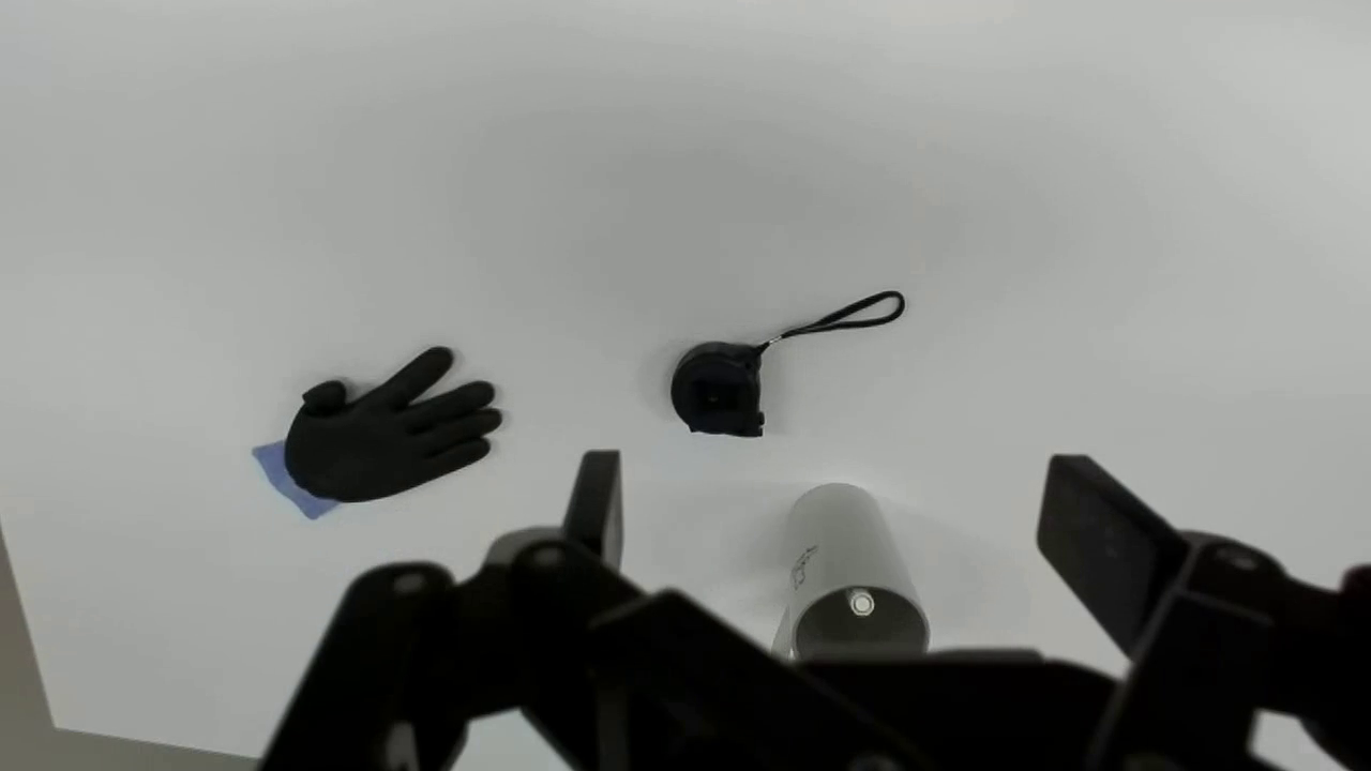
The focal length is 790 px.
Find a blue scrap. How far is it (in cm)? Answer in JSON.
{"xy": [285, 484], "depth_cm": 60.4}
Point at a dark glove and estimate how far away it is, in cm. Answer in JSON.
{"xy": [386, 434], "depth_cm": 56.5}
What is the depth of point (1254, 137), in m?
0.472
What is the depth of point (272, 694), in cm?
70.4
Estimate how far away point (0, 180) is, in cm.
51.5
